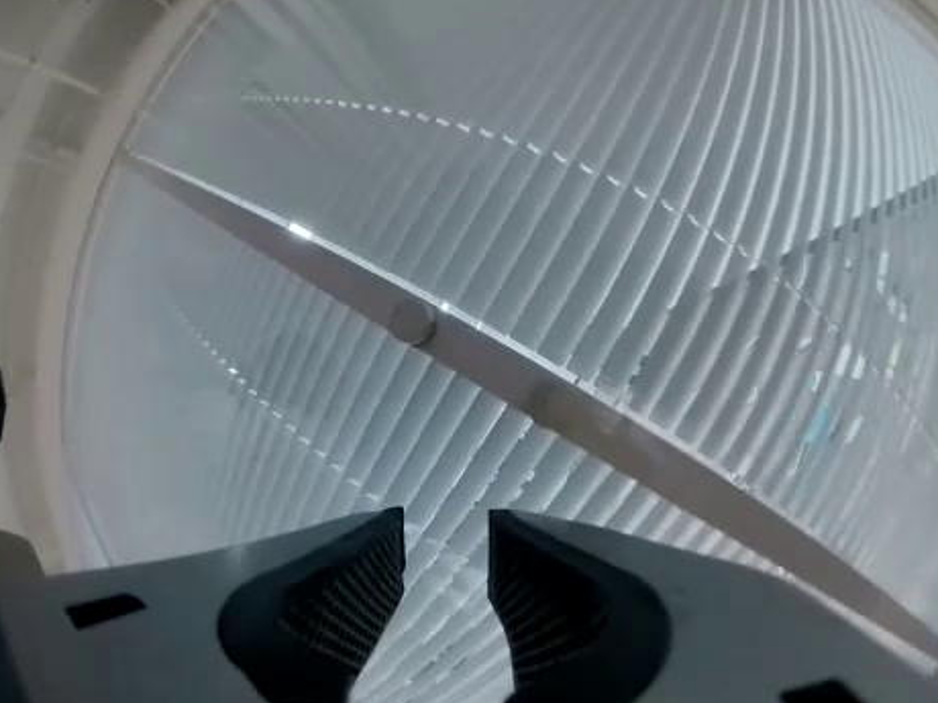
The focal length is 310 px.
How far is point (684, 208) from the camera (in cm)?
16.8
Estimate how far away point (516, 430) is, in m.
0.205
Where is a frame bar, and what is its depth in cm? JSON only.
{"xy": [557, 396], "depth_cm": 19.6}
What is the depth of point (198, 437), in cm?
31.5
